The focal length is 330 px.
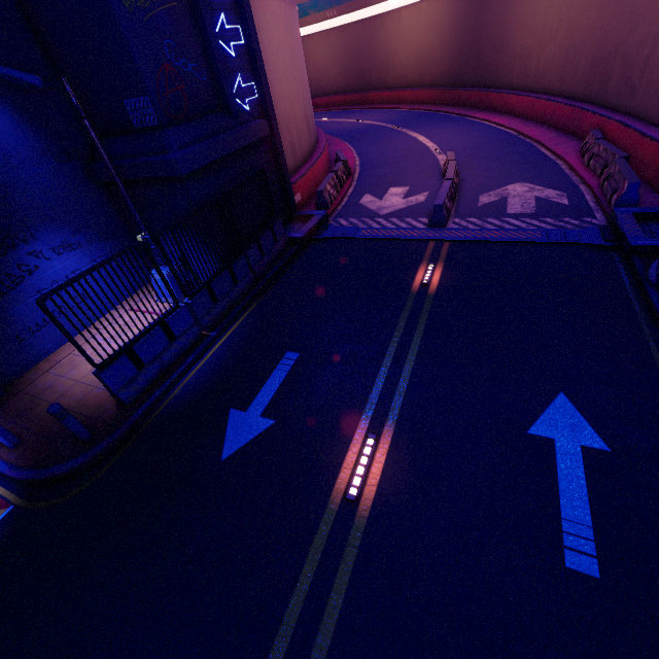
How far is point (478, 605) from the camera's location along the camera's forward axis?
13.3 ft

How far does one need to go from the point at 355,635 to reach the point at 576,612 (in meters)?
2.61

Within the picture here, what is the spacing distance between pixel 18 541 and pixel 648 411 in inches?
430

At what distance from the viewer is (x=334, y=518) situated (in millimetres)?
5074

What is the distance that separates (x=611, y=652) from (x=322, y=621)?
126 inches

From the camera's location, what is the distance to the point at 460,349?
24.0 feet

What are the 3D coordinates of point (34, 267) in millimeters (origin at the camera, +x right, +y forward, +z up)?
(-7953, 8883, 1679)

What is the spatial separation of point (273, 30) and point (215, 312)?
1236 centimetres

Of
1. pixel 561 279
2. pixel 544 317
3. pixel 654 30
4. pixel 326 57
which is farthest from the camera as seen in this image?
pixel 326 57

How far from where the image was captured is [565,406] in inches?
231

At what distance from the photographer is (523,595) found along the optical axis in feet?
13.3

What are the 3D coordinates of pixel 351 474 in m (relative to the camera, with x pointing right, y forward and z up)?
(0.37, 5.56, -2.44)

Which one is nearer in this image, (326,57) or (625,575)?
(625,575)

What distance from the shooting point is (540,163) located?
15352 millimetres

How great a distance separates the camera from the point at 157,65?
819 centimetres

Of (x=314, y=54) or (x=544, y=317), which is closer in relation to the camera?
(x=544, y=317)

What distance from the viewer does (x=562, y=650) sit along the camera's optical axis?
3.65m

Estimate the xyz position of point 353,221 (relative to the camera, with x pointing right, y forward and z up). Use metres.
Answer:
(1.01, 13.70, 4.47)

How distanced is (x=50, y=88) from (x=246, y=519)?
11698 millimetres

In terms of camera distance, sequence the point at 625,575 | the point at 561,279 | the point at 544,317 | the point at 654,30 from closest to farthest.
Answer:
the point at 625,575, the point at 544,317, the point at 561,279, the point at 654,30

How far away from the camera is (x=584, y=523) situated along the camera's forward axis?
450 cm

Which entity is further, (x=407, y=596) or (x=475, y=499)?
(x=475, y=499)

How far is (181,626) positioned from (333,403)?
3.97 metres
